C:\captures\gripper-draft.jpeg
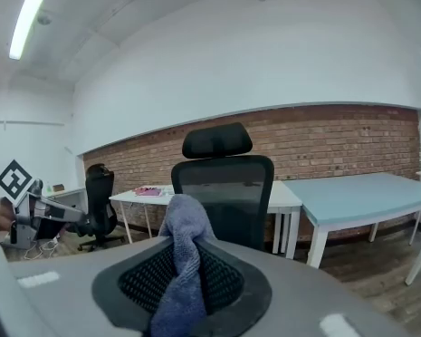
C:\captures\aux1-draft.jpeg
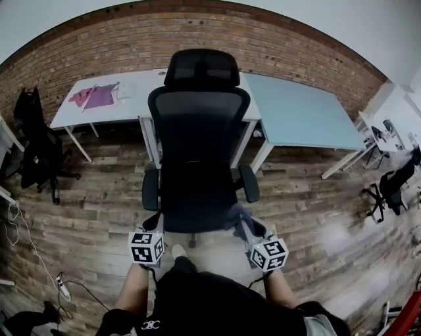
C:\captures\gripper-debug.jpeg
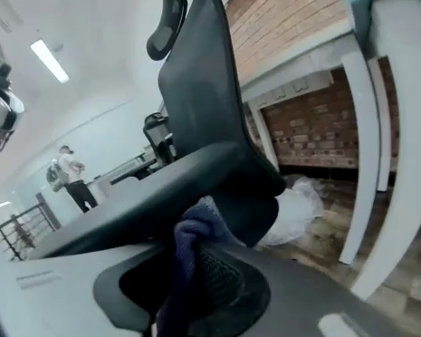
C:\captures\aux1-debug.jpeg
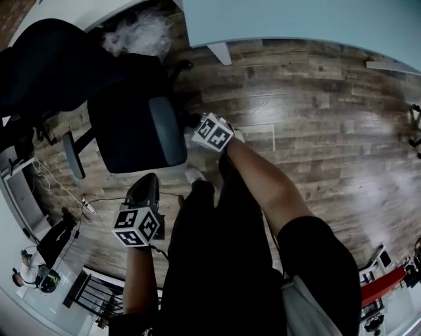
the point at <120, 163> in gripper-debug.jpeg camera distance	282.4 cm
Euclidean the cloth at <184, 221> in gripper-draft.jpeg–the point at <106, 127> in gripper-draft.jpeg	225.7 cm
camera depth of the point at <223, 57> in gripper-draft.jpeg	112.0 cm
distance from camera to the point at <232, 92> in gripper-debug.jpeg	27.1 cm
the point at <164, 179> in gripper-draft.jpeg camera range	159.2 cm
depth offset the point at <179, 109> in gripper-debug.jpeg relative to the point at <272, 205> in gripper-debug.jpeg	20.8 cm
